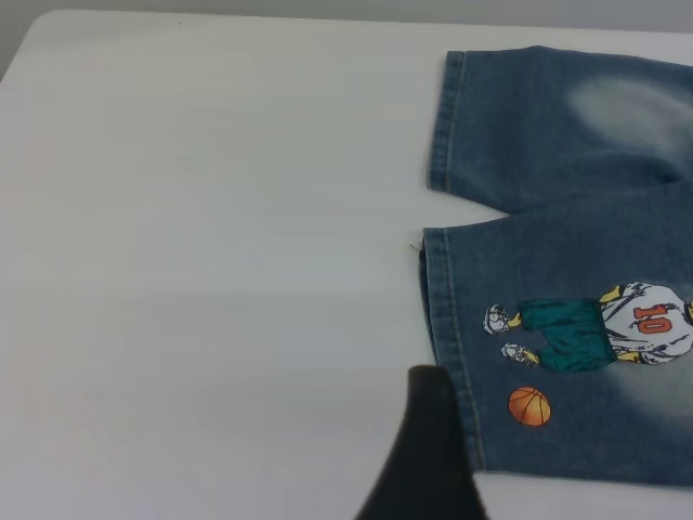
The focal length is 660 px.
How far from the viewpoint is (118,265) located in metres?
0.517

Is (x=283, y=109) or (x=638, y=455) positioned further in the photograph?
(x=283, y=109)

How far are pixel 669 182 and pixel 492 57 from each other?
218mm

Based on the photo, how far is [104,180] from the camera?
570 millimetres

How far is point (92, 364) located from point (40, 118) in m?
0.272

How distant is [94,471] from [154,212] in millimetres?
216

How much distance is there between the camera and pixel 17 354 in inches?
18.46

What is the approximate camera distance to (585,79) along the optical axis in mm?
643

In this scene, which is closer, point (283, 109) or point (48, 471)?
point (48, 471)

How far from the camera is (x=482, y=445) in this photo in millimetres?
431

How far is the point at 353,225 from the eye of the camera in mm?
546

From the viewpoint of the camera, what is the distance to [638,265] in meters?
0.502

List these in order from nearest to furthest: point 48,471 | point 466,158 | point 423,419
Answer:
1. point 423,419
2. point 48,471
3. point 466,158

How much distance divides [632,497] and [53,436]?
37.2cm

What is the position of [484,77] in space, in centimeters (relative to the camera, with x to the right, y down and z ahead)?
(12.8, -18.6, 65.2)

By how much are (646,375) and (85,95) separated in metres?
0.543

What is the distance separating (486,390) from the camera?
1.485 feet

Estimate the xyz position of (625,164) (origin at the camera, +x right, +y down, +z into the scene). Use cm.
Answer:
(23.3, -8.9, 57.4)

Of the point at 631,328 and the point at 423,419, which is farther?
the point at 631,328

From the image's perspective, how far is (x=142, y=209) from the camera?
1.811ft

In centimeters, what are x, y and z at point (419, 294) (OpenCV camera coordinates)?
(5.0, 2.0, 50.7)

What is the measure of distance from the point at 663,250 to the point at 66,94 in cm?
54.4

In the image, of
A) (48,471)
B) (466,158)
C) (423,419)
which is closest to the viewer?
(423,419)
